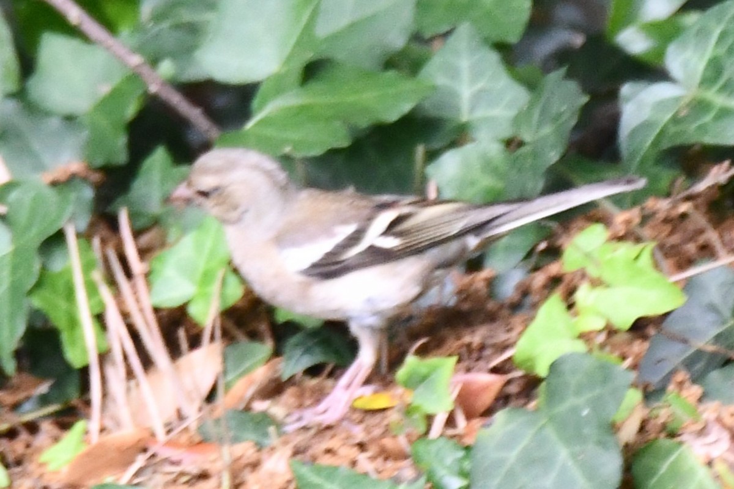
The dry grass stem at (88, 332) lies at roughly 0.350 m from the camera.
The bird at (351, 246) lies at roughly 0.369 m from the camera.
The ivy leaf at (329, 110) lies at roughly 0.349 m from the camera.
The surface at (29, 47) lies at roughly 0.397 m from the camera.
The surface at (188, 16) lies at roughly 0.383 m from the camera.
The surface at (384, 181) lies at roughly 0.387 m from the camera.
